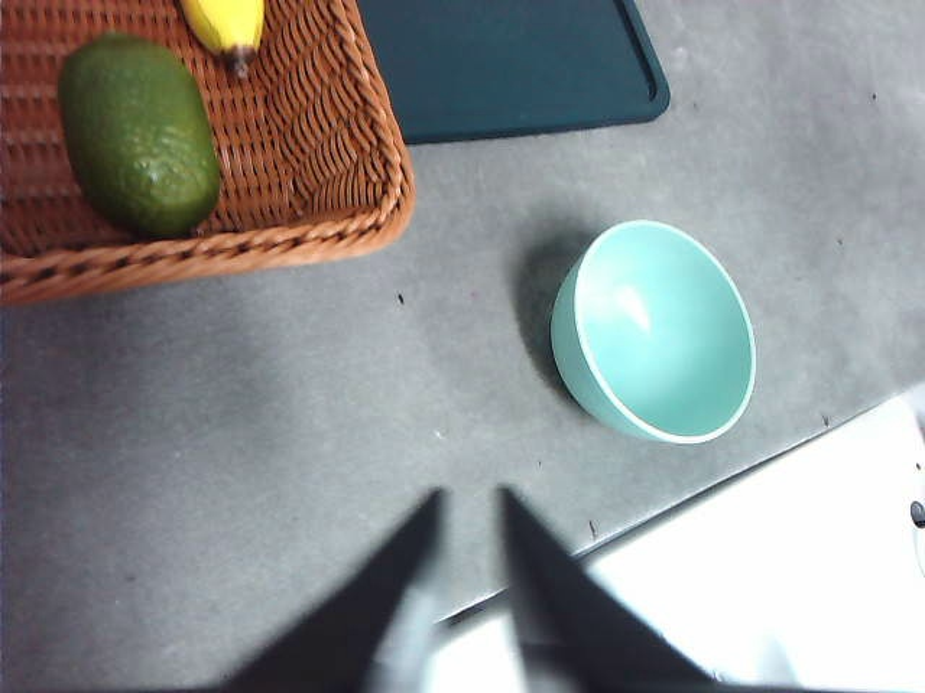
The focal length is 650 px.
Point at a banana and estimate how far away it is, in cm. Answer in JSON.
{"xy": [226, 25], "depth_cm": 28.7}
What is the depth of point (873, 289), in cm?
53.9
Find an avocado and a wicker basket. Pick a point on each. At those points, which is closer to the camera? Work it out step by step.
Avocado: pixel (133, 111), depth: about 24.1 cm
Wicker basket: pixel (312, 155), depth: about 30.8 cm
Comparison: 24.1 < 30.8
Closer: avocado
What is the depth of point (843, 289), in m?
0.519
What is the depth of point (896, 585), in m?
0.453
